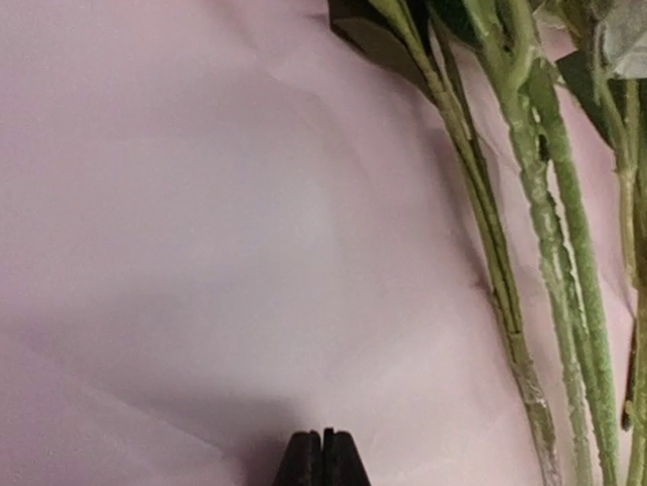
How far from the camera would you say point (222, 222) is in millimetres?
97

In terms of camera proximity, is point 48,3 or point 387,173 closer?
point 48,3

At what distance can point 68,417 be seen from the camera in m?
0.077

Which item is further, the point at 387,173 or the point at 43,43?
the point at 387,173

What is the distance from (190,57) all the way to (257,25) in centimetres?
2.1

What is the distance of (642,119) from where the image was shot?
0.078m

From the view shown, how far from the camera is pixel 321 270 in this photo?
106 mm

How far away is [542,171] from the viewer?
101 mm

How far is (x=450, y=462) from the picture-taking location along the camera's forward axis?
0.377 feet

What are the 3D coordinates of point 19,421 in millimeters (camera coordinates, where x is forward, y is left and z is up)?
(72, 59, -36)

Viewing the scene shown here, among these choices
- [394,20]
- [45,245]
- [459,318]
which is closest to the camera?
[45,245]

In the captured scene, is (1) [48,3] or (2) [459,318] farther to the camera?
(2) [459,318]

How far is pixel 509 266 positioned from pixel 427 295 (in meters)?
0.030

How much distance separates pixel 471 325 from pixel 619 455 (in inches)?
3.62

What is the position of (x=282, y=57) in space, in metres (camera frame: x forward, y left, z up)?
(0.108, 0.010, 0.046)

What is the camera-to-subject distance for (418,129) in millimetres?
125

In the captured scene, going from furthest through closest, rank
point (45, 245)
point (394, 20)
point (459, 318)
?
point (459, 318)
point (394, 20)
point (45, 245)

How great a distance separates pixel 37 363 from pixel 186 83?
0.068 meters

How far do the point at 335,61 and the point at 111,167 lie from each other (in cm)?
6.3

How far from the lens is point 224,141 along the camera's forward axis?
99 millimetres

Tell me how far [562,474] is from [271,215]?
13.5 centimetres

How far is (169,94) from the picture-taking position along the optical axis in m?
0.095

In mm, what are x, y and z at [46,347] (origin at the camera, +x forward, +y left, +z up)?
(77, 53, -21)
